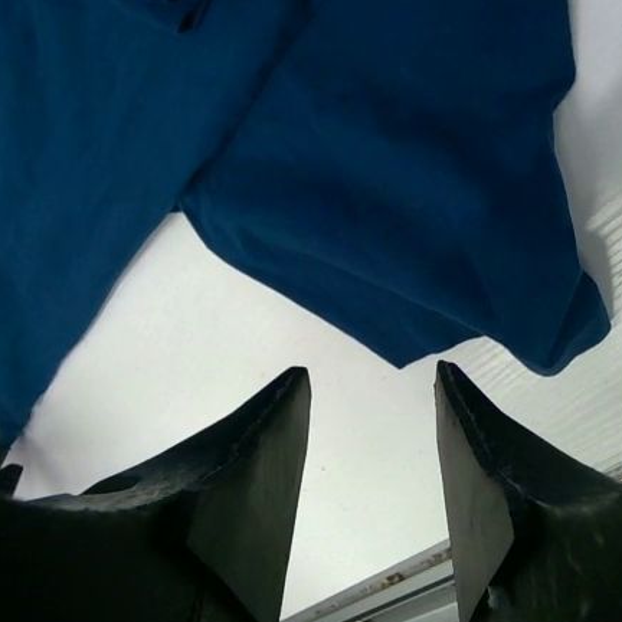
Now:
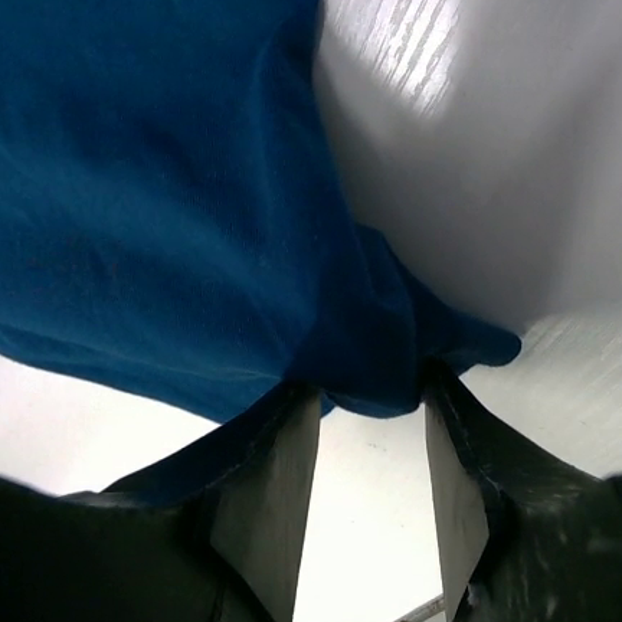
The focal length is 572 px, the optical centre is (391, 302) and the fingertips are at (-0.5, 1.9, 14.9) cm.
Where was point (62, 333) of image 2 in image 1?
[301, 245]
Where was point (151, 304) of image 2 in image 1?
[388, 237]
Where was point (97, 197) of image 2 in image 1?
[373, 159]
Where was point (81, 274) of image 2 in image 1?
[334, 206]
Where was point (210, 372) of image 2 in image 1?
[416, 297]
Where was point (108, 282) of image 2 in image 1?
[357, 216]
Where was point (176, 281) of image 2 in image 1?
[411, 227]
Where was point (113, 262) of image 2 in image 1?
[362, 204]
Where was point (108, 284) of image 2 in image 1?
[356, 217]
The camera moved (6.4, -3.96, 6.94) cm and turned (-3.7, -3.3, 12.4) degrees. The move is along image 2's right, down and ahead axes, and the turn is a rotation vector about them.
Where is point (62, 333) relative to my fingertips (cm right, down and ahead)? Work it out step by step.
In image 1: (301, 245)
Lens distortion: small
Without the rotation = (301, 245) rotated by (3.7, 3.3, -12.4) degrees = (320, 225)
Parallax in x = 320 - 62 = 258 px
Pixels from centre = 320 - 391 = -71 px
Depth = (focal length × move right - pixels from centre × move ahead) / parallax = (572 × 6.4 - (-71) × 6.94) / 258 = (3660.8 - (-492.74)) / 258 = 4153.54 / 258 = 16.1 cm
Right of the camera = (x - centre x) × depth / focal length = (62 - 391) × 16.1 / 572 = -9.3 cm
Down from the camera = (y - centre y) × depth / focal length = (333 - 302) × 16.1 / 572 = 0.9 cm
From the fingertips = (right, down, depth) - fingertips = (-9.3, 0.9, 16.1) - (-0.5, 1.9, 14.9) = (-8.8, -1.0, 1.2) cm
Is that point where the fingertips would close? no
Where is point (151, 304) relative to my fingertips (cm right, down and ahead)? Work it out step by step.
In image 1: (388, 237)
Lens distortion: small
Without the rotation = (388, 237) rotated by (3.7, 3.3, -12.4) degrees = (403, 198)
Parallax in x = 403 - 151 = 252 px
Pixels from centre = 403 - 391 = 12 px
Depth = (focal length × move right - pixels from centre × move ahead) / parallax = (572 × 6.4 - 12 × 6.94) / 252 = (3660.8 - 83.28) / 252 = 3577.52 / 252 = 14.2 cm
Right of the camera = (x - centre x) × depth / focal length = (151 - 391) × 14.2 / 572 = -6.0 cm
Down from the camera = (y - centre y) × depth / focal length = (304 - 302) × 14.2 / 572 = 0.0 cm
From the fingertips = (right, down, depth) - fingertips = (-6.0, 0.0, 14.2) - (-0.5, 1.9, 14.9) = (-5.5, -1.9, -0.7) cm
Is that point where the fingertips would close? no
